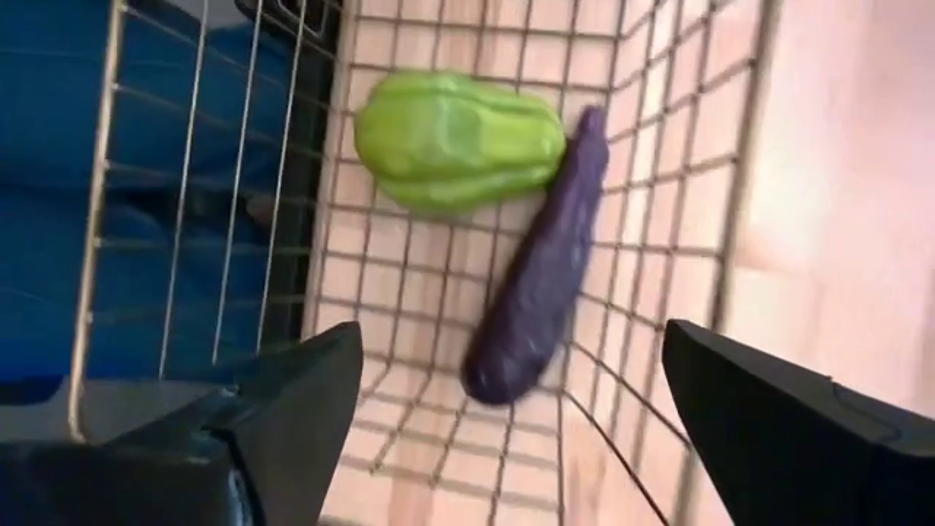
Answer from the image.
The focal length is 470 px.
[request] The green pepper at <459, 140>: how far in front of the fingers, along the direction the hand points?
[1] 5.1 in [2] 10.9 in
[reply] 1
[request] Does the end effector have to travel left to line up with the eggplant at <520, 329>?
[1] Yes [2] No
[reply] 2
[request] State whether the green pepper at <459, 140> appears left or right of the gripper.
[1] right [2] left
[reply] 2
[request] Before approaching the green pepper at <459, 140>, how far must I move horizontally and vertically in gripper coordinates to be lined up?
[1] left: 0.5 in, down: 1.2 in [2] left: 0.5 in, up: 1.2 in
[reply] 2
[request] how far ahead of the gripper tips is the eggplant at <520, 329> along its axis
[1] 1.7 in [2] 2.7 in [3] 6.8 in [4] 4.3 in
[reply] 4
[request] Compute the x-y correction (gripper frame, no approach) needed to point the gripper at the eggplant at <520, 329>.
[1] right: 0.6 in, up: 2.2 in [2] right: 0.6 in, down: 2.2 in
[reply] 2
